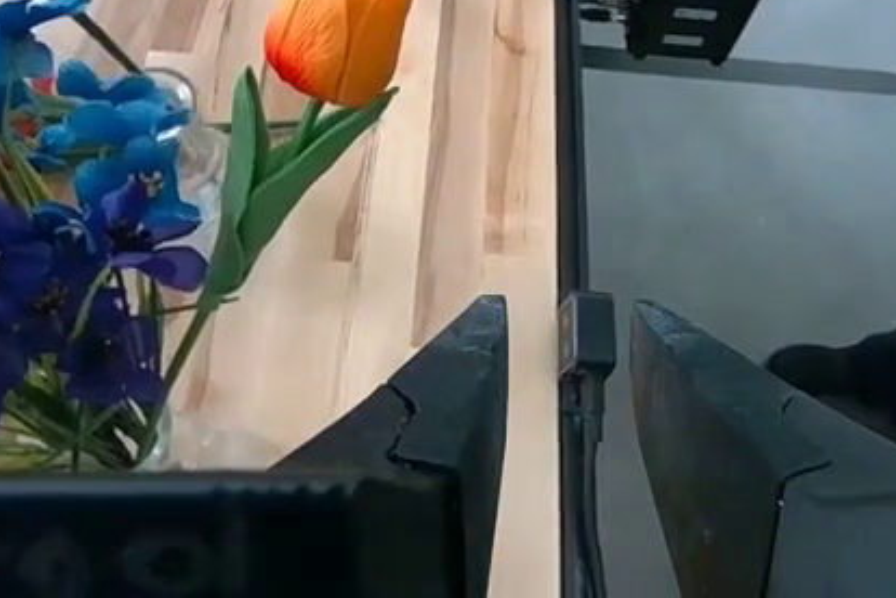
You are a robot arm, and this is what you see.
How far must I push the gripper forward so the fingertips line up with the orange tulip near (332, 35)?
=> Roughly 79 millimeters ahead of the tips.
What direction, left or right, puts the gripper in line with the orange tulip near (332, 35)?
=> Easy: left.
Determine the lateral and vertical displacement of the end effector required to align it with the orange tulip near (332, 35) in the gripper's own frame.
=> Shift 55 millimeters to the left and 38 millimeters up.
